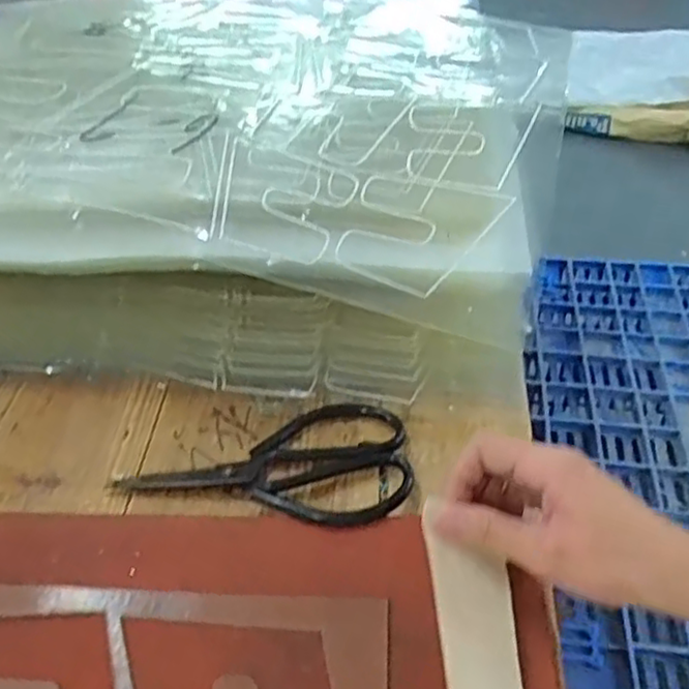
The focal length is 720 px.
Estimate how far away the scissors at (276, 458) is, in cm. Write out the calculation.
Edge pixels: (131, 491), (384, 408)
True span parallel to the image plane ≈ 17.1 cm
Span in the image = √((384 − 131)² + (491 − 408)²) = 266 px
Depth = focal length × true span ÷ span in the image = 720 × 17.1 ÷ 266 = 46.3 cm
